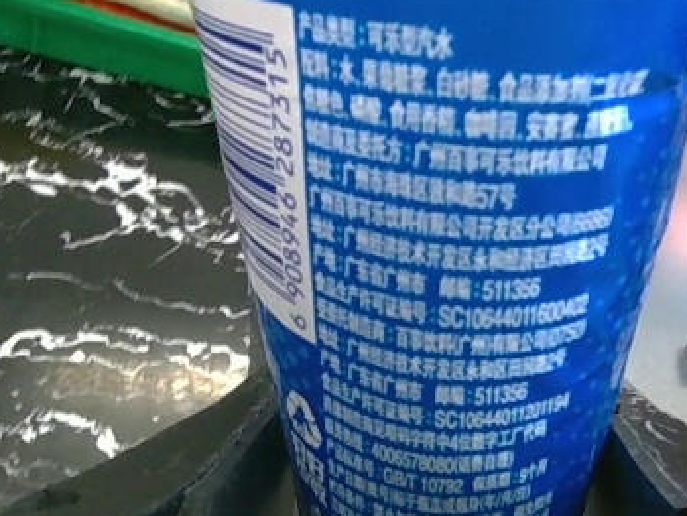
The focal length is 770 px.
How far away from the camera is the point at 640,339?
657 mm

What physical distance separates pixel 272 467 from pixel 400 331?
2.8cm

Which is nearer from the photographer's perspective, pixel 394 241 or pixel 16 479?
pixel 394 241

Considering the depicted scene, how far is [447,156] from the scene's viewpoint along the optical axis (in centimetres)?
6.1

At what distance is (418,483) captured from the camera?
80 mm

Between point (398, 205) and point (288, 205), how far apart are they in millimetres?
12

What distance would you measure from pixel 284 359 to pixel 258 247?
14 millimetres

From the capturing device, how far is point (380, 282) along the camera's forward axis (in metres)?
0.069

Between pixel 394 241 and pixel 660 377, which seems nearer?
pixel 394 241

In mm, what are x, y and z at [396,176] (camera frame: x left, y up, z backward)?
(-5, 7, -63)

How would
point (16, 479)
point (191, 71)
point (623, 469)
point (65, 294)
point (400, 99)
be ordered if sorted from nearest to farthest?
point (400, 99) → point (623, 469) → point (16, 479) → point (65, 294) → point (191, 71)

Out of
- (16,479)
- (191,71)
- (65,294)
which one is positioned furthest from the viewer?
(191,71)

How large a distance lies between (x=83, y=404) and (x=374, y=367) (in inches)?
17.04

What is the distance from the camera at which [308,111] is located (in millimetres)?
65

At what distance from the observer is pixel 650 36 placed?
58 mm

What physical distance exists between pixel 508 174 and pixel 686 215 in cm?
80.6

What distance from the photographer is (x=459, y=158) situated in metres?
0.061

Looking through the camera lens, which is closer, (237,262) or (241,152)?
(241,152)

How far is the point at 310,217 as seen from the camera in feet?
0.231

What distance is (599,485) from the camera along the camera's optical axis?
0.256 feet

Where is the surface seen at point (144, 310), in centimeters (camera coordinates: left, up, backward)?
(12.7, -3.4, -52.0)

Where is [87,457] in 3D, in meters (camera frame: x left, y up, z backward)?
(0.143, -0.113, -0.456)

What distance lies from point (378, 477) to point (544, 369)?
0.022 m
